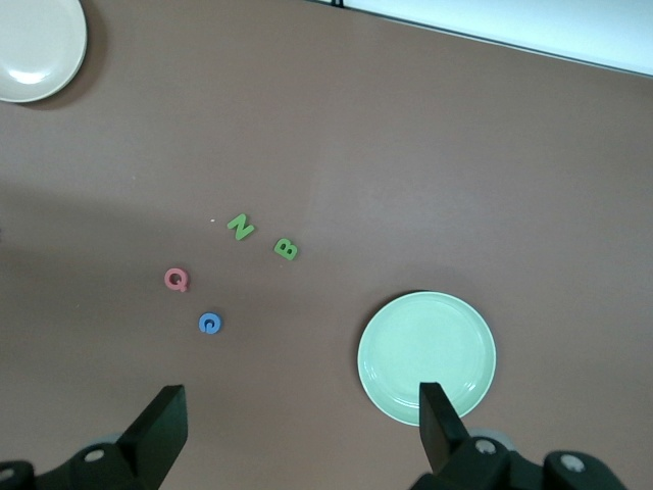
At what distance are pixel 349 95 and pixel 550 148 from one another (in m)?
0.301

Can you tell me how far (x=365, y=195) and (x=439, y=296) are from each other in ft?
0.590

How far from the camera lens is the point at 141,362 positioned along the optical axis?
59.7cm

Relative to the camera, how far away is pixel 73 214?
1.927 ft

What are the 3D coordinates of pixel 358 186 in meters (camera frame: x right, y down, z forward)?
(0.043, -0.088, 0.576)

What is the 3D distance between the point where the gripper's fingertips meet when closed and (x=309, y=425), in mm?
482

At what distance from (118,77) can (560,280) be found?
0.715 m

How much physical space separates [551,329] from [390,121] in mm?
387

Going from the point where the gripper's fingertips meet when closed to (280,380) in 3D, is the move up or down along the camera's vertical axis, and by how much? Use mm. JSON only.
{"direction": "down", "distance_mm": 142}

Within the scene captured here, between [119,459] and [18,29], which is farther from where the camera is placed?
[18,29]

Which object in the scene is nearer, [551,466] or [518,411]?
[551,466]

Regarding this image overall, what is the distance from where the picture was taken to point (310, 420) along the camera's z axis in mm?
596

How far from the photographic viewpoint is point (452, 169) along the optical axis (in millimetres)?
572

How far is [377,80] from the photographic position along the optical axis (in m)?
0.567

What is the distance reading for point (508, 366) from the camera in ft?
1.920

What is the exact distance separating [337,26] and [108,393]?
0.647 metres

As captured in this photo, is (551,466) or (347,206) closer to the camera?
(551,466)

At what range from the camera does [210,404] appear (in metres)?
0.598

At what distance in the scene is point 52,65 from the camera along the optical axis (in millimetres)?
571

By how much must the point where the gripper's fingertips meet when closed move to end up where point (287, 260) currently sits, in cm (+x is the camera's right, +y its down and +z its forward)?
(-5.1, -3.9, 42.0)

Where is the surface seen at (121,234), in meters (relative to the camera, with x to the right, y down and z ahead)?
(-0.310, -0.018, 0.587)

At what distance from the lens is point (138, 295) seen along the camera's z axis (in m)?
0.592

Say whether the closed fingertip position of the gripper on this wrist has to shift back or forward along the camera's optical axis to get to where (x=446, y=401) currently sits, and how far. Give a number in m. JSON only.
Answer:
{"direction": "back", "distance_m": 0.034}

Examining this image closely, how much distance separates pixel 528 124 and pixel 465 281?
0.244m

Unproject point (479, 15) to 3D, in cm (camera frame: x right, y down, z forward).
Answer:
(20.6, -31.7, 53.8)
